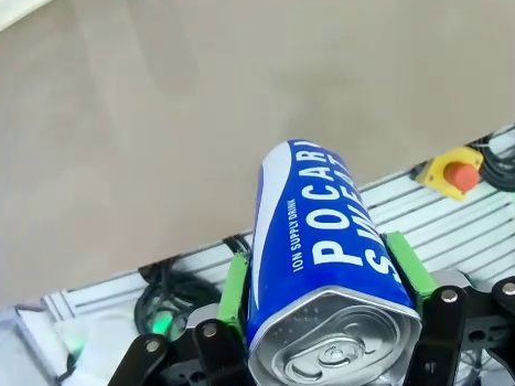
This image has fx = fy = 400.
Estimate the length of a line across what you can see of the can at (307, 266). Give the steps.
Actual size ≈ 4.2 cm
Edges: (251, 266), (393, 266)
Size in the image = 393 − 251 = 142 px
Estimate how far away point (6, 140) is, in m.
0.41
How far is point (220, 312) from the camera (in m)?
0.10
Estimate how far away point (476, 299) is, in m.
0.10
